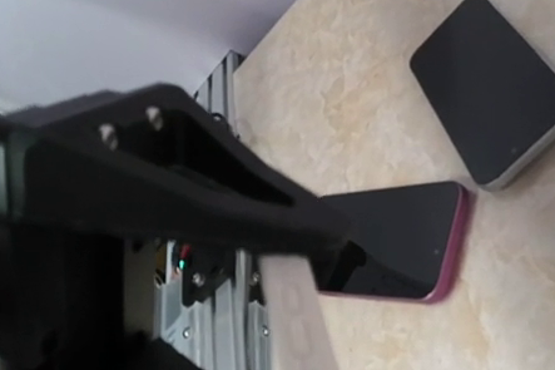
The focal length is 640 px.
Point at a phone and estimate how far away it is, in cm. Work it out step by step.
Pixel: (499, 98)
Edge pixels: (446, 129), (533, 48)
Size in pixels = √((533 − 446)² + (129 − 48)²) = 119 px
Real size ≈ 6.9 cm
Depth = focal length × real size ÷ size in pixels = 640 × 6.9 ÷ 119 = 37.1 cm
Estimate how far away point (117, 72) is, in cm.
73.1
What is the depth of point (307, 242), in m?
0.149
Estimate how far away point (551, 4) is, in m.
0.361
